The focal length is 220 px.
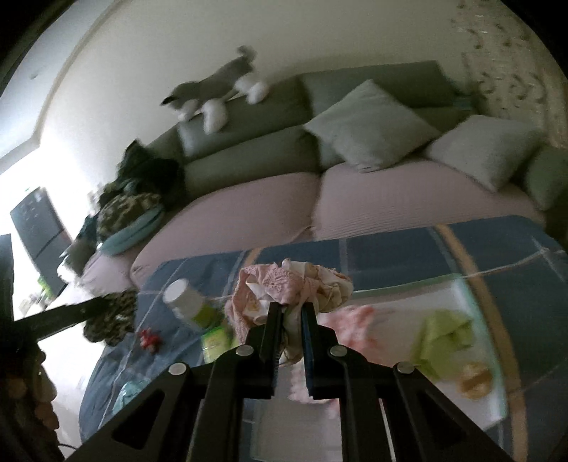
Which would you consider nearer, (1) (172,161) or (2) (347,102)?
(2) (347,102)

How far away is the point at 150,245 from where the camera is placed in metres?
0.77

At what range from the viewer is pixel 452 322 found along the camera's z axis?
0.20m

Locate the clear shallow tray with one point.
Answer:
[459,281]

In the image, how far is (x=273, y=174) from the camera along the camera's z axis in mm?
973

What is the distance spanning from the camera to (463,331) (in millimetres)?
185

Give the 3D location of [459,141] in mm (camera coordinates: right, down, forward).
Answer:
(555, -304, 493)

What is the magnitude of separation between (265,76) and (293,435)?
1388mm

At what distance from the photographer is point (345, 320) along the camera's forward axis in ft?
0.77

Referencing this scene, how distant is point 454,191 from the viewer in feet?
1.47

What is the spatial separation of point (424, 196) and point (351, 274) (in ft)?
1.07

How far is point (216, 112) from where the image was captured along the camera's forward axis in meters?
0.96

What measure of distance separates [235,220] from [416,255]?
519 mm

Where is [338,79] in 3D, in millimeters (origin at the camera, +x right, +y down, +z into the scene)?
(252, -727, 836)

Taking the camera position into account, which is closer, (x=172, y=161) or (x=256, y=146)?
(x=256, y=146)

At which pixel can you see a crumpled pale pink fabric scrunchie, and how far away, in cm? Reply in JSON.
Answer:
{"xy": [284, 285], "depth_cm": 11.2}

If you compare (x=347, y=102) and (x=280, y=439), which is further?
(x=347, y=102)

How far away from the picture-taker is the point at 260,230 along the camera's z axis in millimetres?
594

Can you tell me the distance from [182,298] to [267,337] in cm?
26.9
